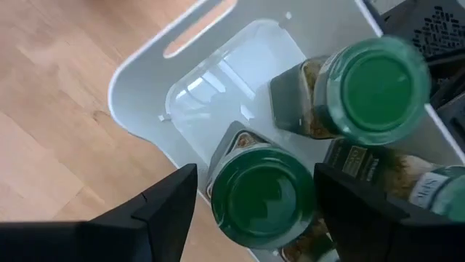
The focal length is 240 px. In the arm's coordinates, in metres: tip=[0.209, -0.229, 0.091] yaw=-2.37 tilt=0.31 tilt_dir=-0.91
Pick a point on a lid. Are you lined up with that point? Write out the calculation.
Lid: at (264, 192)
Spot straight below the gripper: (256, 172)
Error right in the picture ≈ 0.002 m
Error up in the picture ≈ -0.005 m
Picture right, in the arm's axes = (cos(yaw), sin(yaw)) = (cos(-2.37), sin(-2.37)) = (-0.717, -0.697)
Picture up, in the arm's axes = (-sin(yaw), cos(yaw)) = (0.697, -0.717)
Move = error right × picture right + error up × picture up = 0.002 × (-0.717, -0.697) + (-0.005) × (0.697, -0.717) = (-0.005, 0.002) m
New position = tip + move = (0.209, -0.229) + (-0.005, 0.002) = (0.204, -0.227) m
Distance to move = √((-0.005)² + 0.002²) = 0.005 m
Lined up (within 0.02 m)? 0.005 < 0.02, so yes
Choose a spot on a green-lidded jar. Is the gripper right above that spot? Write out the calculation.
Green-lidded jar: at (352, 94)
Spot straight below the gripper: (256, 172)
Error right in the picture ≈ 0.036 m
Error up in the picture ≈ 0.034 m
Picture right, in the arm's axes = (cos(yaw), sin(yaw)) = (cos(-2.37), sin(-2.37)) = (-0.717, -0.697)
Picture up, in the arm's axes = (-sin(yaw), cos(yaw)) = (0.697, -0.717)
Move = error right × picture right + error up × picture up = 0.036 × (-0.717, -0.697) + 0.034 × (0.697, -0.717) = (-0.002, -0.049) m
New position = tip + move = (0.209, -0.229) + (-0.002, -0.049) = (0.207, -0.278) m
Distance to move = √((-0.002)² + (-0.049)²) = 0.049 m
Lined up (within 0.02 m)? 0.049 ≥ 0.02, so no
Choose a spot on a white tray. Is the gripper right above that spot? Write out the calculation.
White tray: at (179, 95)
Spot straight below the gripper: (256, 172)
Error right in the picture ≈ -0.052 m
Error up in the picture ≈ 0.044 m
Picture right, in the arm's axes = (cos(yaw), sin(yaw)) = (cos(-2.37), sin(-2.37)) = (-0.717, -0.697)
Picture up, in the arm's axes = (-sin(yaw), cos(yaw)) = (0.697, -0.717)
Move = error right × picture right + error up × picture up = -0.052 × (-0.717, -0.697) + 0.044 × (0.697, -0.717) = (0.068, 0.005) m
New position = tip + move = (0.209, -0.229) + (0.068, 0.005) = (0.277, -0.224) m
Distance to move = √(0.068² + 0.005²) = 0.068 m
Lined up (within 0.02 m)? 0.068 ≥ 0.02, so no
